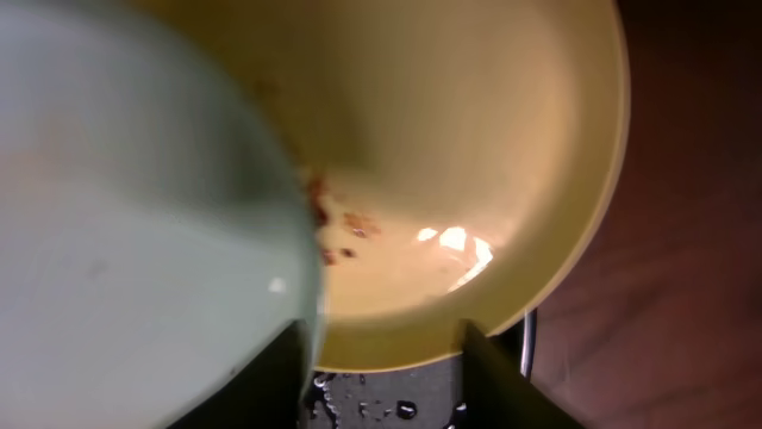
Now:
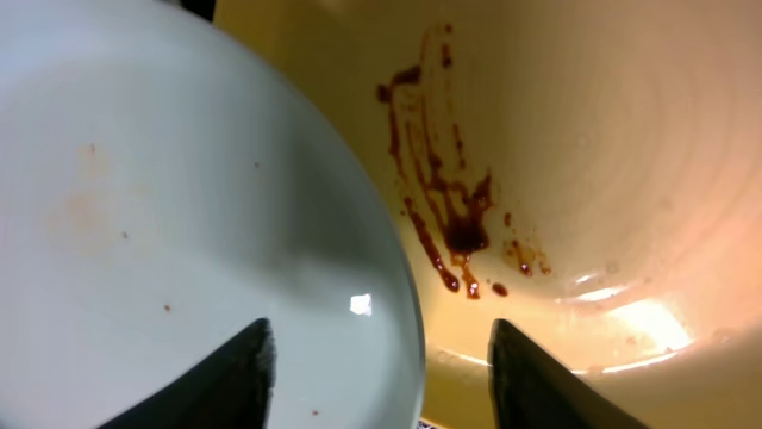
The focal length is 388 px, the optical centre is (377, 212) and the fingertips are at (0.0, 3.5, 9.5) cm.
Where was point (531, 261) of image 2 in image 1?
[362, 226]
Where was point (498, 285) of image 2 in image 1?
[346, 250]
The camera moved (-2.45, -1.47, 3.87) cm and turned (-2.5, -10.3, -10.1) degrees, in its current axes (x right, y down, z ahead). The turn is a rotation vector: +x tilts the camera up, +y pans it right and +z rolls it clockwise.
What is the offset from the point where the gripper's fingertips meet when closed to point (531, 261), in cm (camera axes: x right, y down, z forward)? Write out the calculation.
Match in image 1: (362, 226)
Lens distortion: small
Without the rotation = (362, 226) rotated by (2.5, 10.3, 10.1) degrees = (431, 212)
Parallax in x = 431 - 531 = -100 px
Pixels from centre = 431 - 377 = 54 px
Depth = (focal length · move right - pixels from centre · move ahead) / parallax = (388 · (-2.45) - 54 · 3.87) / (-100) = (-950.6 - 208.98) / (-100) = -1159.58 / (-100) = 11.6 cm
Right of the camera = (x - centre x) · depth / focal length = (531 - 377) · 11.6 / 388 = 4.6 cm
Down from the camera = (y - centre y) · depth / focal length = (261 - 212) · 11.6 / 388 = 1.5 cm
From the fingertips = (right, down, depth) - fingertips = (4.6, 1.5, 11.6) - (0.0, 3.5, 9.5) = (4.6, -2.0, 2.1) cm
Would closing now pinch that exact spot? no
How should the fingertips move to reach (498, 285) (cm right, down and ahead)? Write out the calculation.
Match in image 1: (346, 250)
Lens distortion: small
Without the rotation = (346, 250) rotated by (2.5, 10.3, 10.1) degrees = (411, 233)
Parallax in x = 411 - 498 = -87 px
Pixels from centre = 411 - 377 = 34 px
Depth = (focal length · move right - pixels from centre · move ahead) / parallax = (388 · (-2.45) - 34 · 3.87) / (-87) = (-950.6 - 131.58) / (-87) = -1082.18 / (-87) = 12.4 cm
Right of the camera = (x - centre x) · depth / focal length = (498 - 377) · 12.4 / 388 = 3.9 cm
Down from the camera = (y - centre y) · depth / focal length = (285 - 212) · 12.4 / 388 = 2.3 cm
From the fingertips = (right, down, depth) - fingertips = (3.9, 2.3, 12.4) - (0.0, 3.5, 9.5) = (3.9, -1.2, 2.9) cm
Would closing now pinch that exact spot? no
